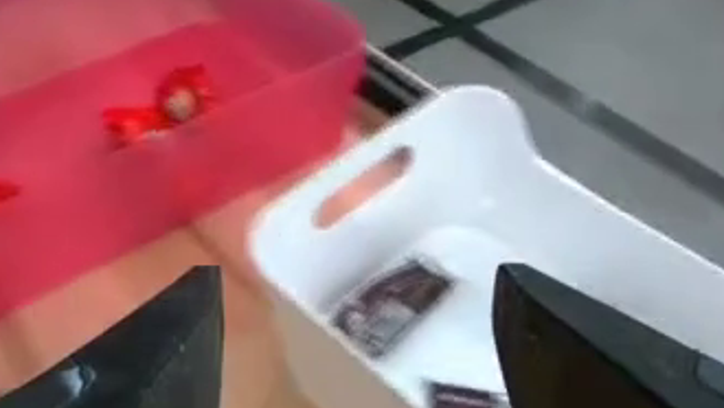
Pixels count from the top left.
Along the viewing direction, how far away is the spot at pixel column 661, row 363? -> Its depth is about 7.6 cm.
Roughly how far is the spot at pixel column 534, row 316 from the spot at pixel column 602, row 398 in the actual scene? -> Around 1.7 cm.
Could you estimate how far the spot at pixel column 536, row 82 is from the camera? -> Roughly 186.3 cm.
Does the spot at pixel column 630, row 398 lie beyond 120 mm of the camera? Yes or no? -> No.
